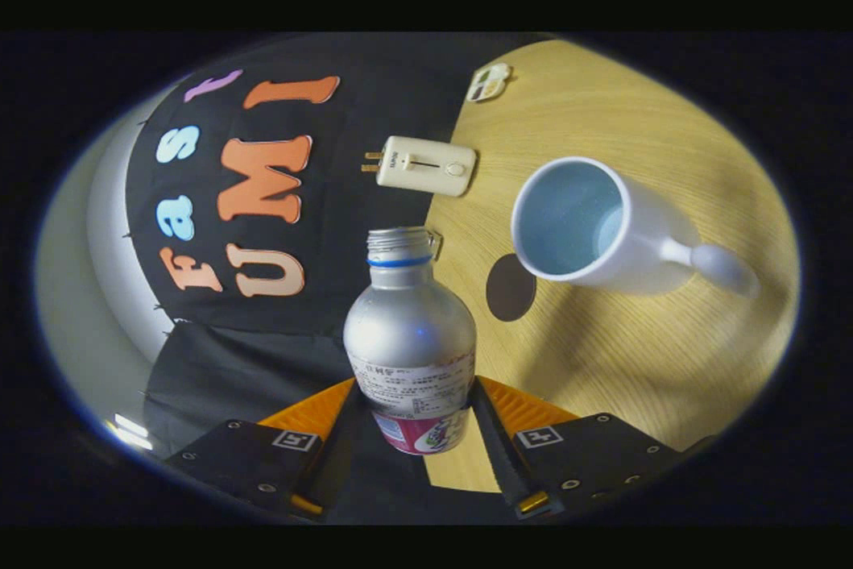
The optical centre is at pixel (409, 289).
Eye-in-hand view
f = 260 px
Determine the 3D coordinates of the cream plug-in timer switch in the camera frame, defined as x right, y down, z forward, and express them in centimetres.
(2.8, -23.6, 39.6)

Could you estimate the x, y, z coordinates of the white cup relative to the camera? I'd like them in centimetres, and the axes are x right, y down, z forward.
(12.6, -5.4, 15.3)

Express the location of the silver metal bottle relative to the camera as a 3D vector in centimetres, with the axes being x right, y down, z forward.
(0.1, 2.0, 9.8)

